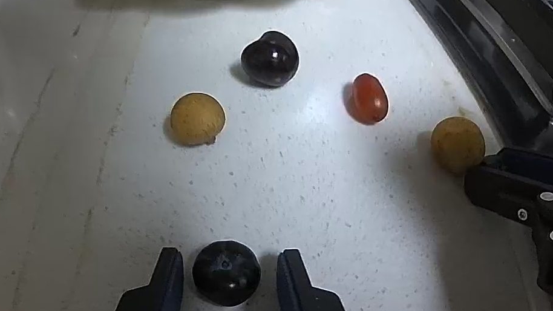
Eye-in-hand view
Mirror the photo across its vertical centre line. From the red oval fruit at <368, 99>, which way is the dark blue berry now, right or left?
Right
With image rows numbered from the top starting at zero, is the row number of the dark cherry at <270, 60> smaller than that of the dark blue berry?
Yes
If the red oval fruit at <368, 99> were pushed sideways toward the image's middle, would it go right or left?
Left
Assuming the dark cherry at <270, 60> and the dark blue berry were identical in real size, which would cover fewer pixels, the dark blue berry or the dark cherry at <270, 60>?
The dark cherry
